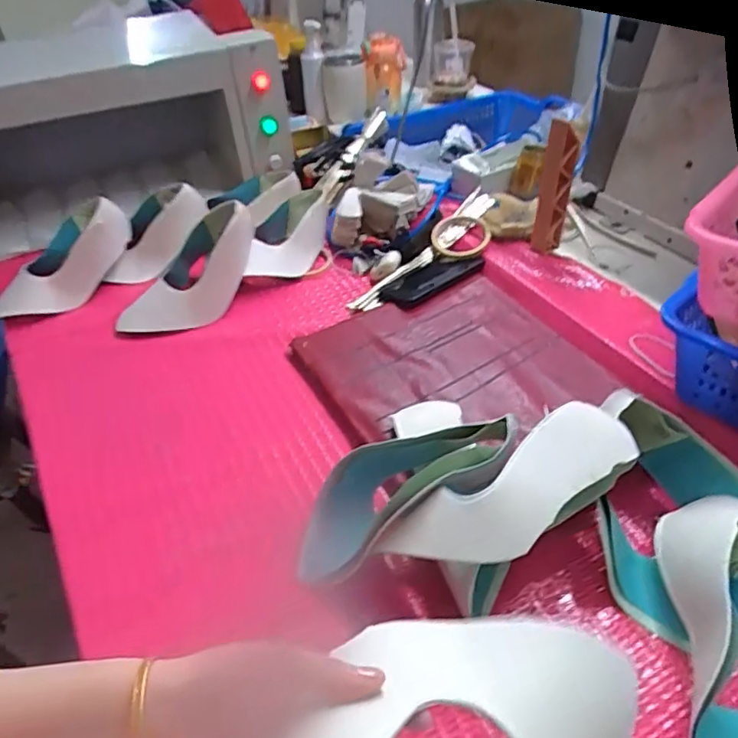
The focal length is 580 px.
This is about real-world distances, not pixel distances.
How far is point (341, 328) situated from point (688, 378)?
43.2cm

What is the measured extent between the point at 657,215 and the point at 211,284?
70.6cm

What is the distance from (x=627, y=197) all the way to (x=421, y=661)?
2.876 ft

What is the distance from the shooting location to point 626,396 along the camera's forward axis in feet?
1.950

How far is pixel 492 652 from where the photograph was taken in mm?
330

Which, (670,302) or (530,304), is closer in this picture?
(670,302)

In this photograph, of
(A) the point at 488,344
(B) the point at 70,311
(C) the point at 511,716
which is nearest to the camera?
(C) the point at 511,716

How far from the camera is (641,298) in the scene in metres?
0.827

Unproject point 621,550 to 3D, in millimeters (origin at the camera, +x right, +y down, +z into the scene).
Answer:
(229, 165, 530)

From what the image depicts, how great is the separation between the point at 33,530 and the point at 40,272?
0.871 metres

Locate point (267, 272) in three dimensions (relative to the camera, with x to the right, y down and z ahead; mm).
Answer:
(-165, -157, 948)

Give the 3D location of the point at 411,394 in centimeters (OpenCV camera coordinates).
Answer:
(5.1, 3.1, 70.7)

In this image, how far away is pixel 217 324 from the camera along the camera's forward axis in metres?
0.876

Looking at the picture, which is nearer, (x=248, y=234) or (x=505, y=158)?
(x=248, y=234)

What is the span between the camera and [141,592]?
23.79 inches

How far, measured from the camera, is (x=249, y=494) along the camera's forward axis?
0.642 meters

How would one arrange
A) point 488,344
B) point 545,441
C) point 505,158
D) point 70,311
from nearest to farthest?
1. point 545,441
2. point 488,344
3. point 70,311
4. point 505,158

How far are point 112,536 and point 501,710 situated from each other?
1.583 ft

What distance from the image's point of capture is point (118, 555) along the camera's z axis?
24.62 inches

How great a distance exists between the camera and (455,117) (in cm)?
142.2

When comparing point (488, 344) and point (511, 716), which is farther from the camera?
point (488, 344)

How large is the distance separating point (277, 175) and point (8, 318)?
501 millimetres

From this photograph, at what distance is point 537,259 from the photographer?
34.76 inches
